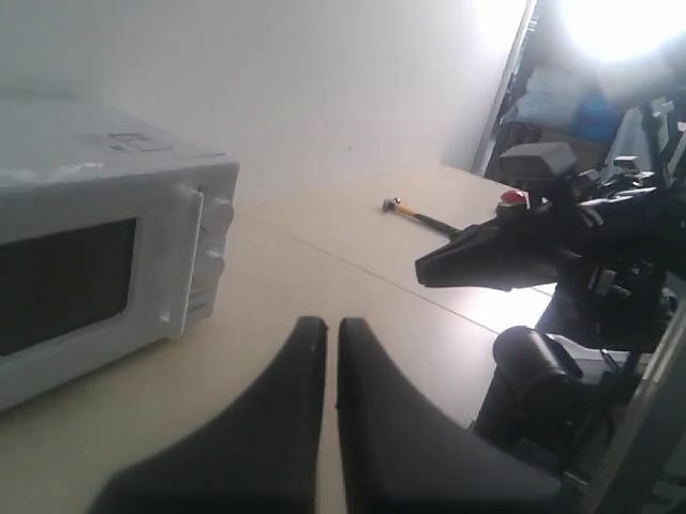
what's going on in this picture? a grey oven-like appliance sits on a pale tabletop with a hammer lying further back, while a black robot arm reaches in from the right and dark gripper fingers show at the bottom.
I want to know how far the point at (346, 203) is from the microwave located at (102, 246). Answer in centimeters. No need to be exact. 102 centimeters
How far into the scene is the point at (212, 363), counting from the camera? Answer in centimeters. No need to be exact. 70 centimeters
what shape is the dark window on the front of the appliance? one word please rectangular
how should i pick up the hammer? grip it by the handle
